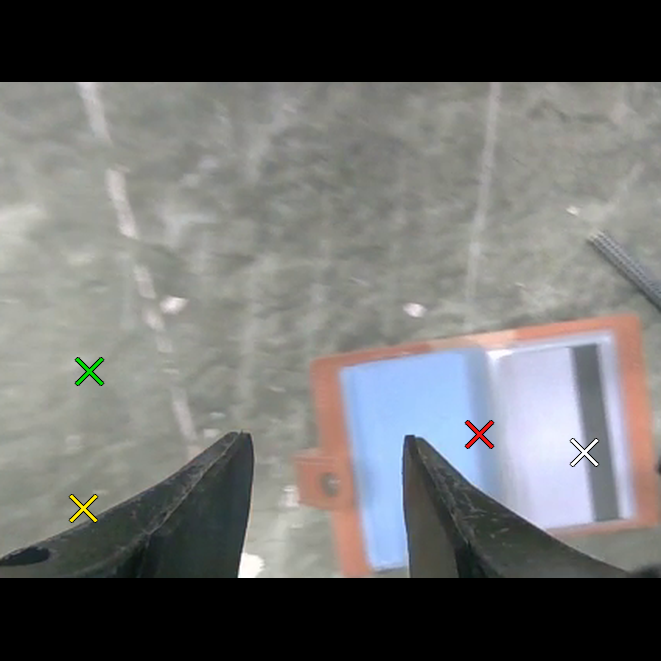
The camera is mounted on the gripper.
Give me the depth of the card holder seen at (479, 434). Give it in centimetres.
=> 28.2
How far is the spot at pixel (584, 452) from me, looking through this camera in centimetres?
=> 28.1
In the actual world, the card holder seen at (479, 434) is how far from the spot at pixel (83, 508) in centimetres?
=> 18.2
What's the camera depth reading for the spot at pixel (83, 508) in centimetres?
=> 26.6
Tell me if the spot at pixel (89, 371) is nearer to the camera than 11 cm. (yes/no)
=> No.
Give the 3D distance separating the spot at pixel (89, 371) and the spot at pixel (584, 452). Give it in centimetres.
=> 23.0
